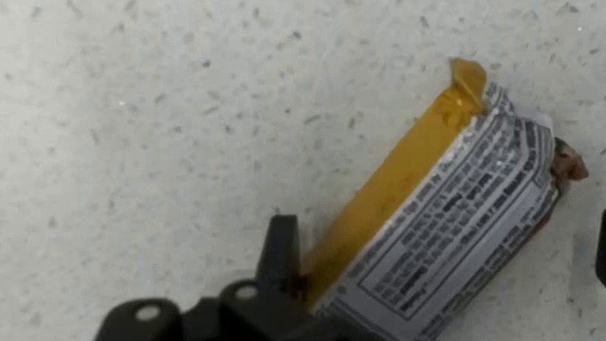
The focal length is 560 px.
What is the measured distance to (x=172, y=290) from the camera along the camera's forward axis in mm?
172

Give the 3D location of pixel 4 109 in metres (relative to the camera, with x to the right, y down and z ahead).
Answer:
(-0.077, -0.016, 0.152)

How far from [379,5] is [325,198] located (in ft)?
0.187

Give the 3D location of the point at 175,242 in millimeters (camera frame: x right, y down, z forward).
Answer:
(-37, 21, 167)

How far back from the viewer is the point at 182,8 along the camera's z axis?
0.147 meters

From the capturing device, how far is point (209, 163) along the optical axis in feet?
0.526

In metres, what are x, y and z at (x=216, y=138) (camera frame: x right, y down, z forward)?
(-0.024, -0.009, 0.158)

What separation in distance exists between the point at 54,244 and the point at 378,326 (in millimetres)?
94

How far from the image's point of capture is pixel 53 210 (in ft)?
0.529

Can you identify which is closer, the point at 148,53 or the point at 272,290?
the point at 272,290

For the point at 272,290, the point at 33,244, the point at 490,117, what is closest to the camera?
the point at 272,290

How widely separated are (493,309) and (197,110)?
0.379 ft

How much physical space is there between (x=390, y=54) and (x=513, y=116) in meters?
0.037

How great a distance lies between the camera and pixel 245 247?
0.555ft

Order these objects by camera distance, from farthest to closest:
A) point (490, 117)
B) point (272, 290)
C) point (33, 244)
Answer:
1. point (33, 244)
2. point (490, 117)
3. point (272, 290)

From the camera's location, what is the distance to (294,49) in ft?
0.498

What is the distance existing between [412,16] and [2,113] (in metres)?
0.112

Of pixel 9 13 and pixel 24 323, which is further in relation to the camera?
pixel 24 323

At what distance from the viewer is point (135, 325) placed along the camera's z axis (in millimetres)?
105

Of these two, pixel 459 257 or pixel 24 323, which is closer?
pixel 459 257

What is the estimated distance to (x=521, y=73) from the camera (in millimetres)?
158

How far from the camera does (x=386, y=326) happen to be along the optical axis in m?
0.151

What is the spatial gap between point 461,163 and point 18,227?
12.3cm
